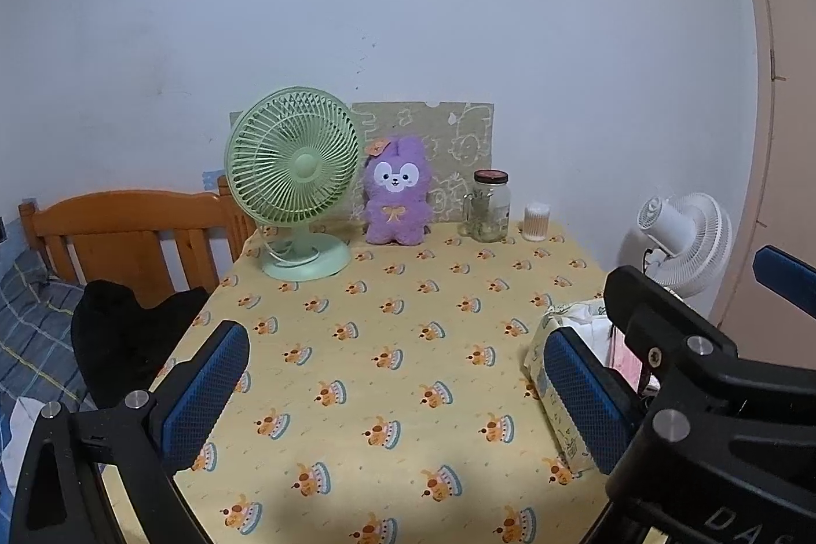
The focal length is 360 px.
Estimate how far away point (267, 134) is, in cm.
47.2
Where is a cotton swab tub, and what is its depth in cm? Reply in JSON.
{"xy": [536, 221], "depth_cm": 72.2}
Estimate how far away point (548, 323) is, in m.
0.33
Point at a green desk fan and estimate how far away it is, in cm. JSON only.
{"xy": [295, 179], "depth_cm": 49.9}
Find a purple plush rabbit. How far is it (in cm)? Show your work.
Pixel: (394, 197)
Edge pixels: (397, 137), (399, 244)
Span in pixels = √((399 - 397)² + (244 - 137)²) = 107 px
Actual span ≈ 22.7 cm
Distance = focal length × actual span / span in pixels = 360 × 22.7 / 107 = 76.4 cm
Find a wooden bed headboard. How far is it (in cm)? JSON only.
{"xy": [124, 234], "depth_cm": 78.2}
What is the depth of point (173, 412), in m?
0.07
